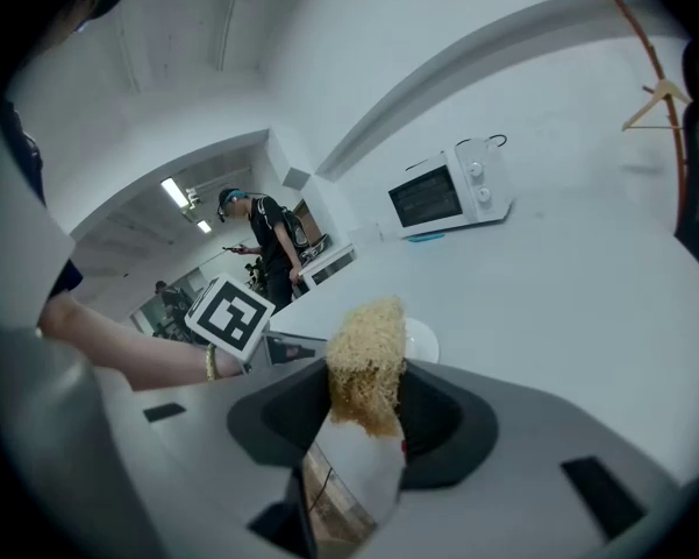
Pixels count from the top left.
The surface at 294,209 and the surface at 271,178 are 0.77 meters apart.
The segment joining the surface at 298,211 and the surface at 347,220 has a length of 0.97 meters.
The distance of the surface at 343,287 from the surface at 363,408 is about 0.48 meters.
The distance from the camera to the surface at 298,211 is 2.23 meters.
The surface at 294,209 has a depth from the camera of 2.20 meters.
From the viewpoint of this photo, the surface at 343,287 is 0.57 meters away.
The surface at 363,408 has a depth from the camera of 0.10 meters.
